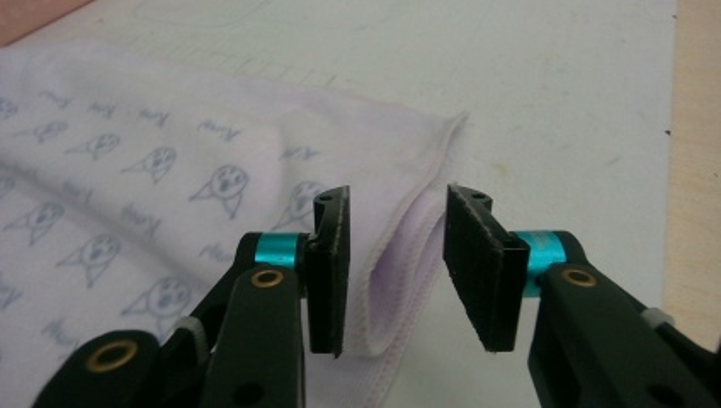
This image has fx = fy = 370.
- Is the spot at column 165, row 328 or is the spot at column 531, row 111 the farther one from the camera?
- the spot at column 531, row 111
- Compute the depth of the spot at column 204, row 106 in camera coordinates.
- 23.0cm
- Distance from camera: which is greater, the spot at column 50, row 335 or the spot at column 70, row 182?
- the spot at column 70, row 182
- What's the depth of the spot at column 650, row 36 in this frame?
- 24.4cm
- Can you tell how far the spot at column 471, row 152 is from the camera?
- 19.7cm
